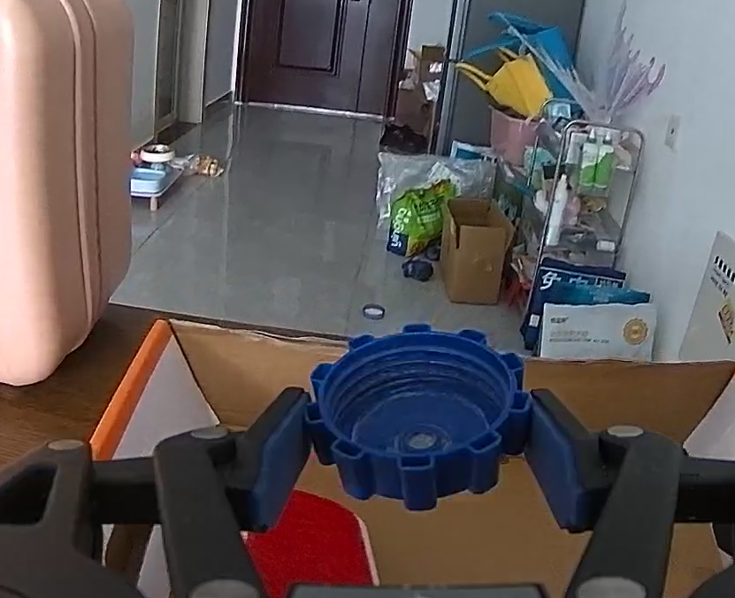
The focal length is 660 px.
Between the red-padded white brush at (310, 547) and the open cardboard box at (212, 361), the one lying at greater depth is the open cardboard box.
Seen from the camera, the blue ridged cap at (417, 414) lies at a depth of 15.1 centimetres.
Looking through the camera, the surface at (404, 121) is about 415.7 centimetres away.
The distance between the lens and the surface at (628, 101) is 193.5 centimetres.
The 3D distance between the open cardboard box at (212, 361) and the surface at (404, 121) comes to 400.5 centimetres.
From the camera's viewpoint, the farther of the surface at (28, 251) and the surface at (671, 199) is the surface at (671, 199).
The distance between the lens and the surface at (85, 348) is 41.3 centimetres.
